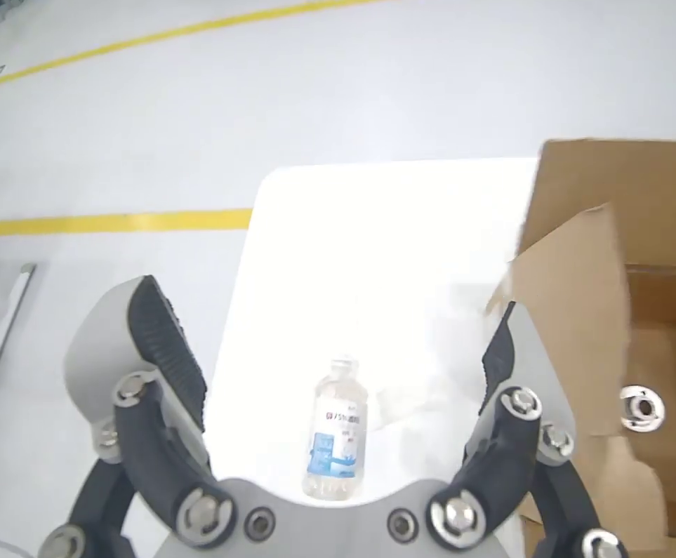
<question>How far does the blue label near (x=339, y=436) sit from pixel (x=215, y=266)? Use centimeters. A rough figure will do.</question>
<answer>about 109 cm</answer>
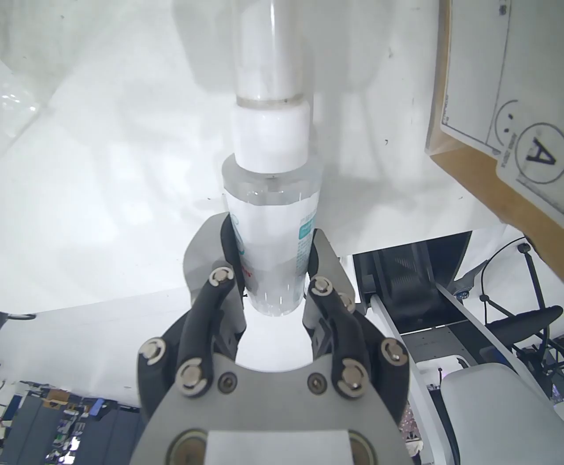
<question>How far does pixel (x=328, y=325) sit from pixel (x=84, y=221)? Use centimeters. A rough figure will do.</question>
<answer>about 15 cm</answer>
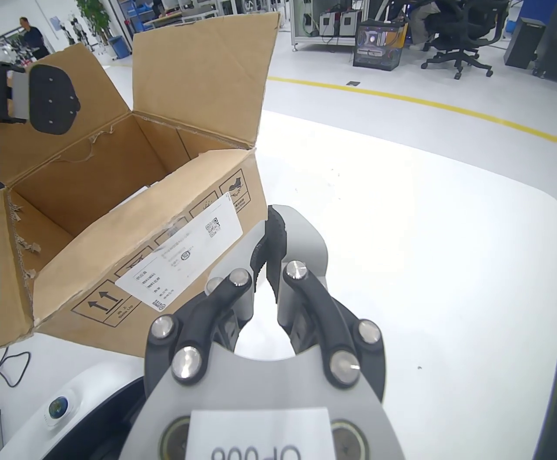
<question>How far does pixel (x=165, y=74) sit from pixel (x=421, y=214)? Use centimeters. A rough figure will do.</question>
<answer>about 44 cm</answer>
